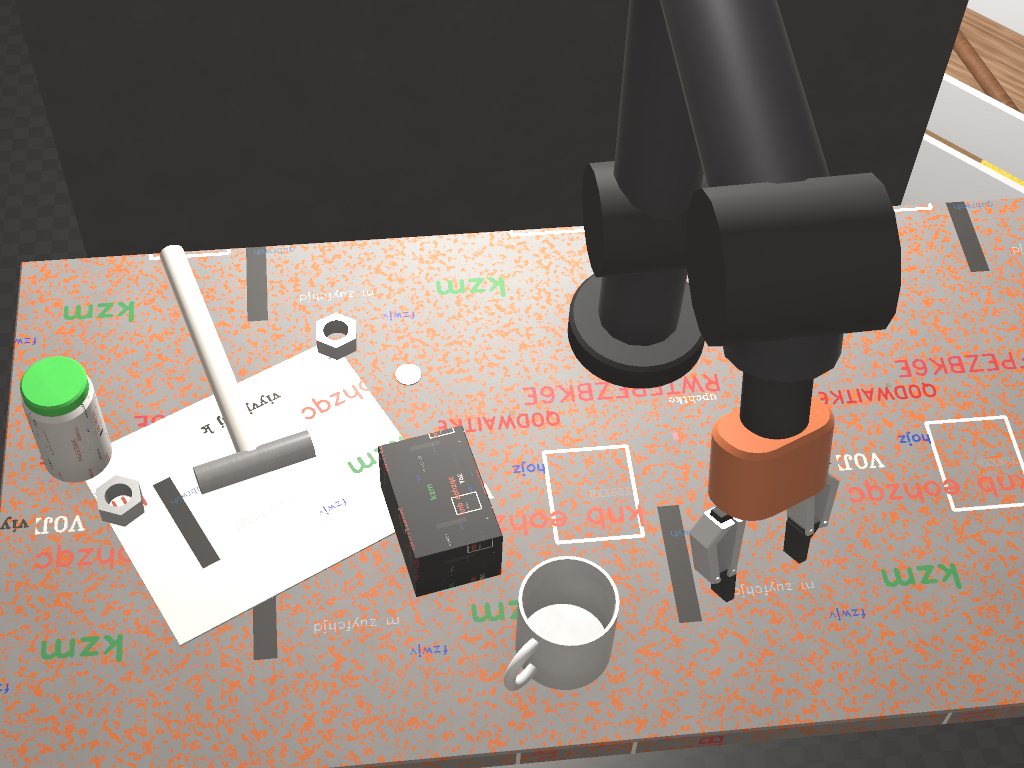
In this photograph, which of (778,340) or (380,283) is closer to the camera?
(778,340)

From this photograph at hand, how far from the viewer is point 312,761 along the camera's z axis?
1332 millimetres

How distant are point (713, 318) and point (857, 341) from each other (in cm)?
61.5

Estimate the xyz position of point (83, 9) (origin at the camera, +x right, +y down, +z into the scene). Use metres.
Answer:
(-0.475, -0.416, 1.775)

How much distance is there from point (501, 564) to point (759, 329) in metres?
0.479

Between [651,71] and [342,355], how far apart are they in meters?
0.456

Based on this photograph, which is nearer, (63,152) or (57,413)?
(57,413)

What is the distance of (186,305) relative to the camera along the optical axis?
1580 mm

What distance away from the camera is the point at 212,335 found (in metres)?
1.558

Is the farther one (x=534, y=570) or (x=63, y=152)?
(x=63, y=152)

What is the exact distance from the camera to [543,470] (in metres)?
1.509

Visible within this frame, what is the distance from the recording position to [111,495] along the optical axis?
146.7 cm

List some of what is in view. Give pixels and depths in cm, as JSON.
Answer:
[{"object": "coin", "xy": [408, 374], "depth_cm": 156.8}, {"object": "mug", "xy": [564, 615], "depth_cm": 141.5}]

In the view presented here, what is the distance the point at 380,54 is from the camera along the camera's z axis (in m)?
1.876

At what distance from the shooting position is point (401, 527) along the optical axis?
140.6cm

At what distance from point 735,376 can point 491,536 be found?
34.0 centimetres

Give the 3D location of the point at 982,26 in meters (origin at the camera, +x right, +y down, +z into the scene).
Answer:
(0.733, -0.557, 2.492)

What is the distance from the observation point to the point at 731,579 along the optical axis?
3.877ft
